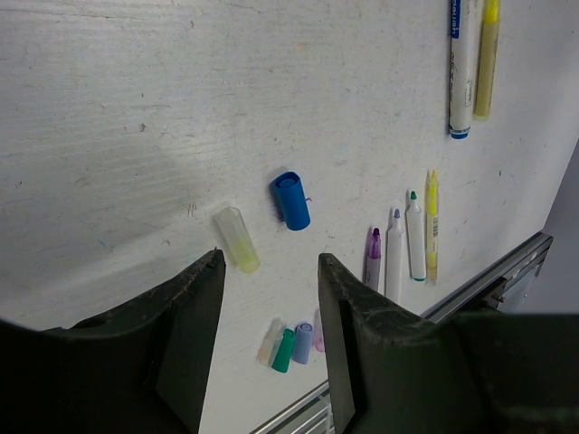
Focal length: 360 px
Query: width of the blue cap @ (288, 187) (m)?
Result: I'd say 0.014 meters.
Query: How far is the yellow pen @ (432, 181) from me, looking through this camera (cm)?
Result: The depth is 30.2 centimeters.
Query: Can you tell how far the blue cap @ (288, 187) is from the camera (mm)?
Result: That's 190 millimeters.
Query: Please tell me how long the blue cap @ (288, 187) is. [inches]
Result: That's around 1.3 inches.
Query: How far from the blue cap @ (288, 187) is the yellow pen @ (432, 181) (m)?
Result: Straight line: 0.169 meters.
